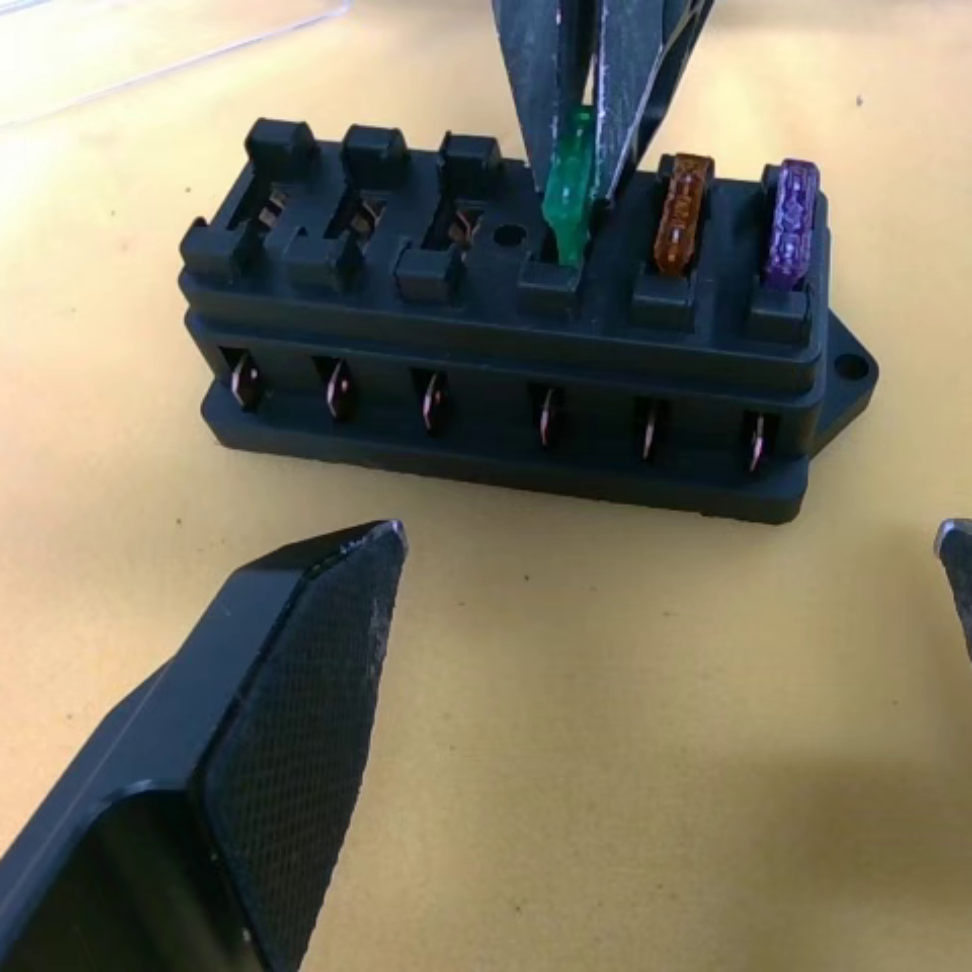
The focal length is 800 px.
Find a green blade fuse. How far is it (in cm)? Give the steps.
Location: (568, 183)
Edge pixels: (558, 263), (582, 104)
Apparent span = √((582 - 558)² + (263 - 104)²) = 161 px
True span ≈ 2.0 cm
Distance = focal length · true span / apparent span = 800 · 2.0 / 161 = 9.9 cm
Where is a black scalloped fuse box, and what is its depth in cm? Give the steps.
Location: (519, 345)
Edge pixels: (181, 284), (870, 354)
Apparent span = √((870 - 181)² + (354 - 284)²) = 693 px
True span ≈ 10.0 cm
Distance = focal length · true span / apparent span = 800 · 10.0 / 693 = 11.5 cm
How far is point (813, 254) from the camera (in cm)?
10.6
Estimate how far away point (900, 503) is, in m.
0.119
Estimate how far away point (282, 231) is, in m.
0.113
